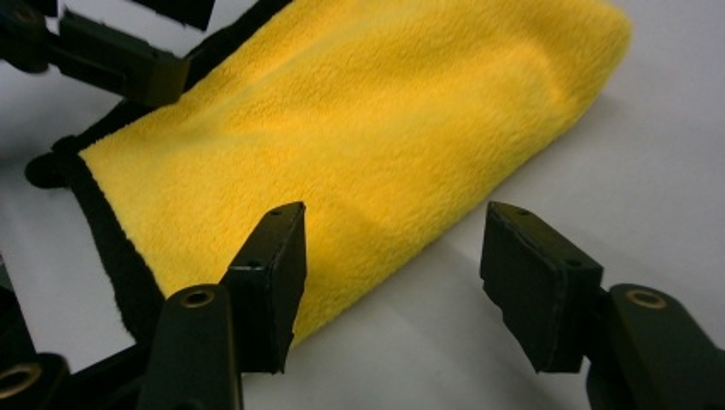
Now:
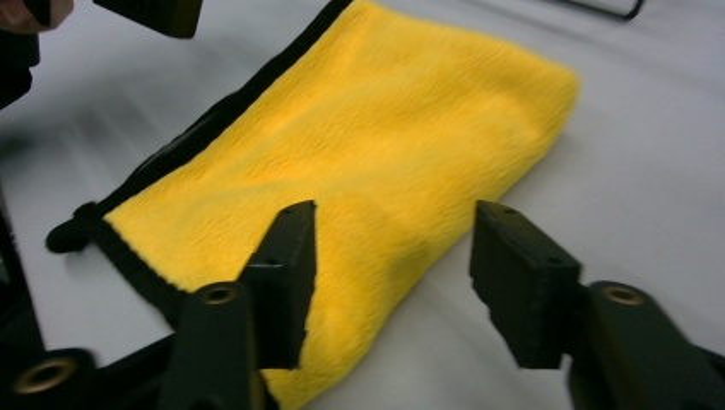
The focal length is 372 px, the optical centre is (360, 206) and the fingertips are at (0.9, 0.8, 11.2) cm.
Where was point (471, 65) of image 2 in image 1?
[496, 0]
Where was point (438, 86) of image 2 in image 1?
[453, 24]
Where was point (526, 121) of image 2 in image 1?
[552, 77]
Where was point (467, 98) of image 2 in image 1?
[487, 42]
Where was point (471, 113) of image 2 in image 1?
[488, 62]
